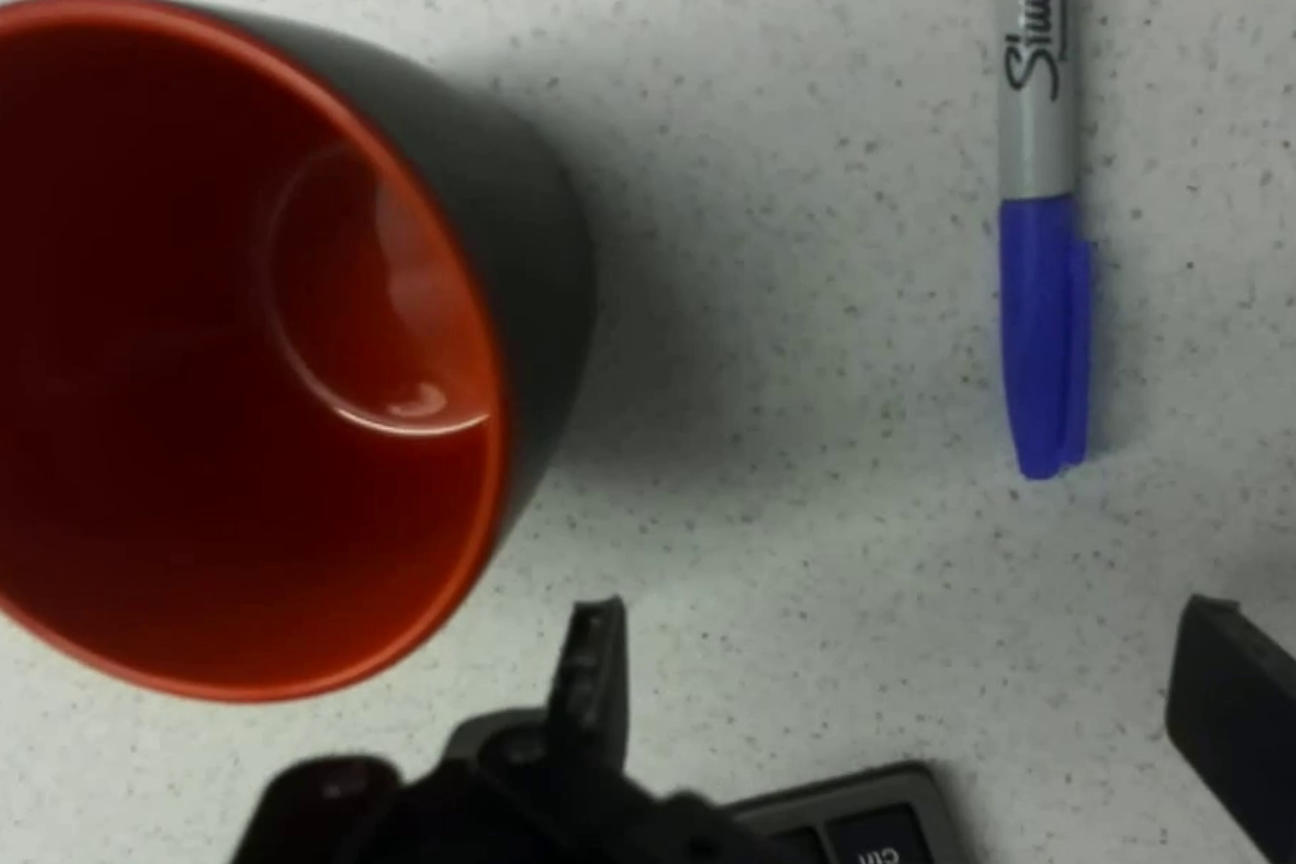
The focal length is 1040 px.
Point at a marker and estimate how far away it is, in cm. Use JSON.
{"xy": [1045, 256], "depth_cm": 18.2}
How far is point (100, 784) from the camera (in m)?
0.275
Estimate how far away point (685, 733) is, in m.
0.242
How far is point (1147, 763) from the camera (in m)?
0.228
